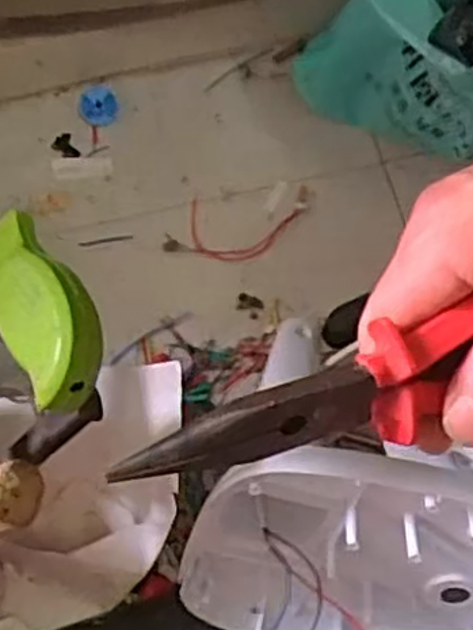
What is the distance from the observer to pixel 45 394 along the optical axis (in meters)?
0.337

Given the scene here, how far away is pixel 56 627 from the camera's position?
0.581 meters

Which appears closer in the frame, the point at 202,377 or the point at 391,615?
the point at 391,615

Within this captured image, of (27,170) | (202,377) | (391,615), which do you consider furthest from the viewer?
(27,170)

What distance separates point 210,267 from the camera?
0.703m

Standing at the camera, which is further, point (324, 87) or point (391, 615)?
point (324, 87)

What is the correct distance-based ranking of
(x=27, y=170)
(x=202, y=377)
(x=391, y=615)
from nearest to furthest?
(x=391, y=615)
(x=202, y=377)
(x=27, y=170)

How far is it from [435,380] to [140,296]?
436 millimetres

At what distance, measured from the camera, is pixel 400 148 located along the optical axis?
0.727 meters

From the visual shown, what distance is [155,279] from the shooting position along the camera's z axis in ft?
2.286

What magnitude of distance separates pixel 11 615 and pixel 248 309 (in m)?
0.287

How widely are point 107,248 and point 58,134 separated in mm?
123

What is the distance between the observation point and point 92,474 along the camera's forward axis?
562 mm

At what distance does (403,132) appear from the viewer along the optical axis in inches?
28.06

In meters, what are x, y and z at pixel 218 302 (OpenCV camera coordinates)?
(-0.014, -0.010, 0.690)

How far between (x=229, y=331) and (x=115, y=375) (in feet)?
0.434

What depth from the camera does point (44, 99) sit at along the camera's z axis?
75.8 centimetres

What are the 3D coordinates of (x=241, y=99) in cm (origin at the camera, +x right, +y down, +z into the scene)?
(0.5, -19.6, 77.3)

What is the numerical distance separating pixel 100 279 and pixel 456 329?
1.511 ft

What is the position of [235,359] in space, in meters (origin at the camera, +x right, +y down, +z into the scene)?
(-0.001, 0.035, 0.671)

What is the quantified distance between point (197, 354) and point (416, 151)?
25.5 cm

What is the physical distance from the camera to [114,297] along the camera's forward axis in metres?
0.687

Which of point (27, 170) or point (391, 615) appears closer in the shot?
point (391, 615)
